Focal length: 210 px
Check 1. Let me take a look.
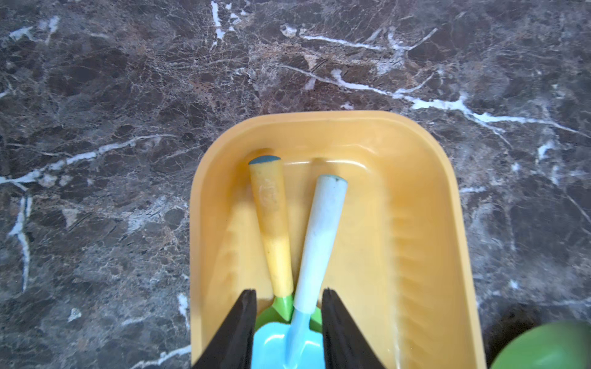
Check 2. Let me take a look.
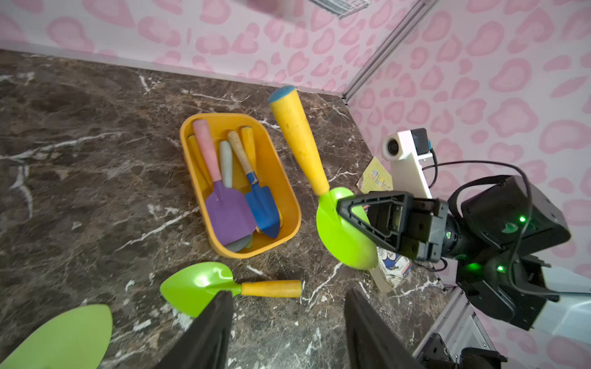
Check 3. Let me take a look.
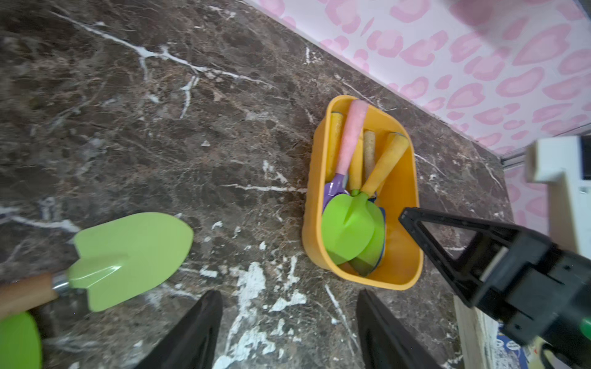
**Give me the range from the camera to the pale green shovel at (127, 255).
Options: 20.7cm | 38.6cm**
20.7cm

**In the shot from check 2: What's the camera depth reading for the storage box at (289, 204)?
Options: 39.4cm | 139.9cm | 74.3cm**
39.4cm

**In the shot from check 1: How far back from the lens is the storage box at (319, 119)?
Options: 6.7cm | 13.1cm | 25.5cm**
13.1cm

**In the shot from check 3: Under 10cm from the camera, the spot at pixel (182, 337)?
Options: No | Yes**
Yes

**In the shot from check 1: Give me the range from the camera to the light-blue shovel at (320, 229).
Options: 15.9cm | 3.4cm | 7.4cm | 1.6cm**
15.9cm

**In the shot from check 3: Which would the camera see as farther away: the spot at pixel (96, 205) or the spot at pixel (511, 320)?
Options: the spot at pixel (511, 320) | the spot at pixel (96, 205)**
the spot at pixel (96, 205)

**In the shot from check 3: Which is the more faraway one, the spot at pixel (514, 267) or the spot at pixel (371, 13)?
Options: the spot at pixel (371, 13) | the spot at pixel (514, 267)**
the spot at pixel (371, 13)

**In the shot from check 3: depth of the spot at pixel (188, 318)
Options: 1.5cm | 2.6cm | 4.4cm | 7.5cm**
7.5cm

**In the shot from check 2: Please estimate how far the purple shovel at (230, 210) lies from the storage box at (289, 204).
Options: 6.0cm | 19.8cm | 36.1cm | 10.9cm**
10.9cm

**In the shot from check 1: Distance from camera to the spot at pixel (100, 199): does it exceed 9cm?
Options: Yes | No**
Yes

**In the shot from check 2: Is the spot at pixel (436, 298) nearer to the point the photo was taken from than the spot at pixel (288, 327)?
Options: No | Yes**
No

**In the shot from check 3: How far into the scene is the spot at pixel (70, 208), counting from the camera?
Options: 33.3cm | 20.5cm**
20.5cm

